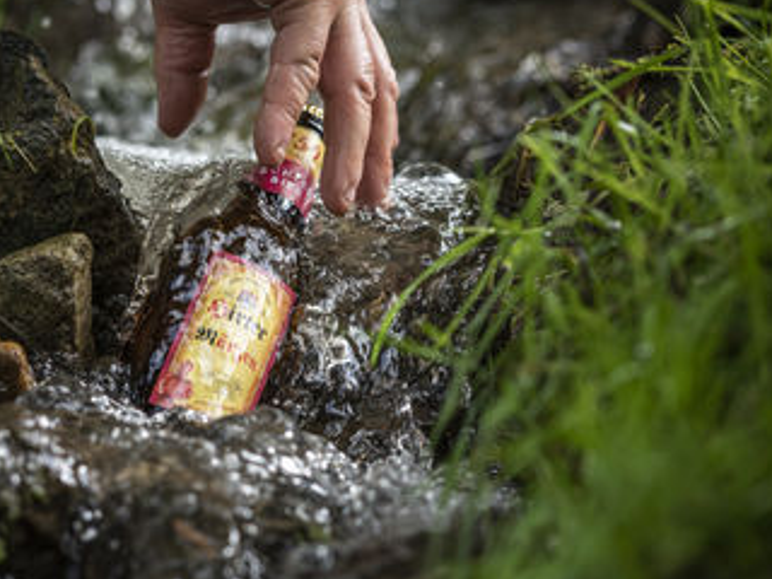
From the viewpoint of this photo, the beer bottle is 33.2 inches away.
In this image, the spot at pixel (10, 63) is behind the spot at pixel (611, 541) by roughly 17.2 inches.
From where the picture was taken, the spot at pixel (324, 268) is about 39.6 inches away.
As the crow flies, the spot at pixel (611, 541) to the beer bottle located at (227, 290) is 13.9 inches.
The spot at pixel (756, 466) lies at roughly 21.5 inches from the camera.
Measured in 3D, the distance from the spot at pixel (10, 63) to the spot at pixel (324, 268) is 10.9 inches.
